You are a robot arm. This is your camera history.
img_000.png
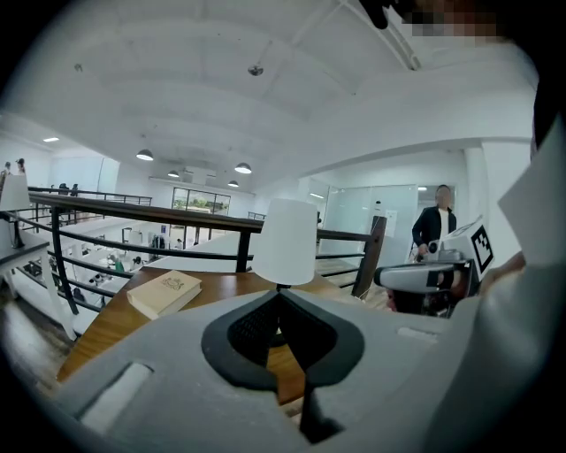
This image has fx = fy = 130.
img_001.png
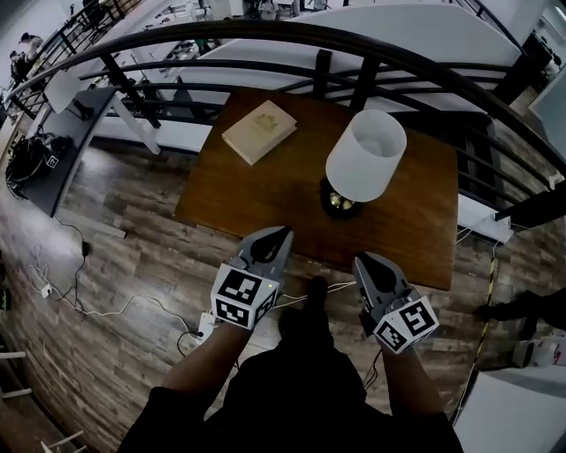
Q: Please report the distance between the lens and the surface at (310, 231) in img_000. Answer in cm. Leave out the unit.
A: 30
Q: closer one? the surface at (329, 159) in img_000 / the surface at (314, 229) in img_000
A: surface at (314, 229) in img_000
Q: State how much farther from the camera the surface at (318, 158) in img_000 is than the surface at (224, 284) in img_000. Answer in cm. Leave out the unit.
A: 209
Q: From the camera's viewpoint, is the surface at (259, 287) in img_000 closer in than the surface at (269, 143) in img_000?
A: Yes
